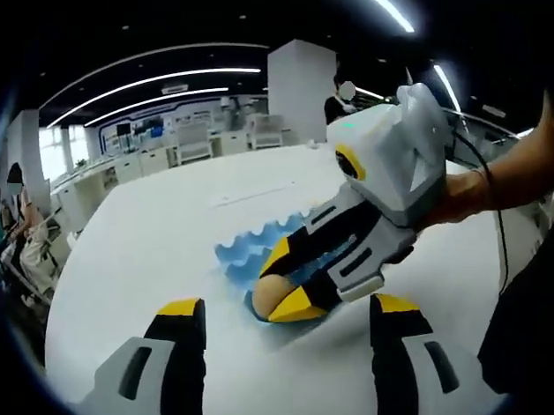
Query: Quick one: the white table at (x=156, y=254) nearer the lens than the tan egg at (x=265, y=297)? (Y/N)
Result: N.
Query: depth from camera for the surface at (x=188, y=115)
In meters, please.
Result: The depth is 6.006 meters.
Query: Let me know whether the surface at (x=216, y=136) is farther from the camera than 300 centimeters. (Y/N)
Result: N.
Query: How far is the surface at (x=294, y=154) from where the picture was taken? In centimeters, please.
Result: Roughly 92.9 centimeters from the viewpoint.
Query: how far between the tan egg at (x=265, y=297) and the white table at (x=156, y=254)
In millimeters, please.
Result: I get 237 millimeters.
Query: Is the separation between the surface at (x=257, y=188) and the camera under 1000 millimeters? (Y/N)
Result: Y.
